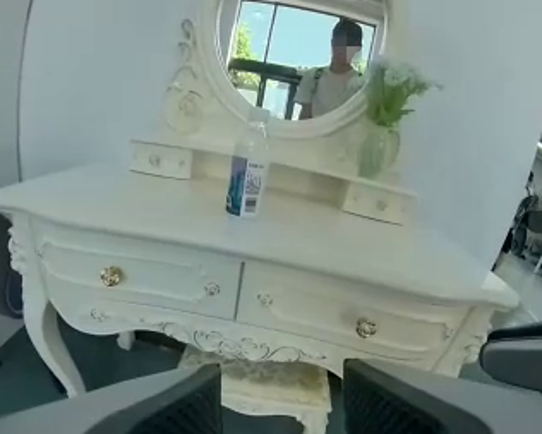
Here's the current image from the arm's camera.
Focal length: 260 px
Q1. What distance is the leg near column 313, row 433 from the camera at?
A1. around 51.4 centimetres

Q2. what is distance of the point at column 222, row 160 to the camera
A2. around 66.7 centimetres

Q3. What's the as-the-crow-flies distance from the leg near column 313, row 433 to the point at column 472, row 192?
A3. around 86.6 centimetres

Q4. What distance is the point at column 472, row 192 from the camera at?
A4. around 72.9 centimetres

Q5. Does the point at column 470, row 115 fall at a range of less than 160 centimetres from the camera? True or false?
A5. true

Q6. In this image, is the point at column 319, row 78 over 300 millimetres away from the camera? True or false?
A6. true

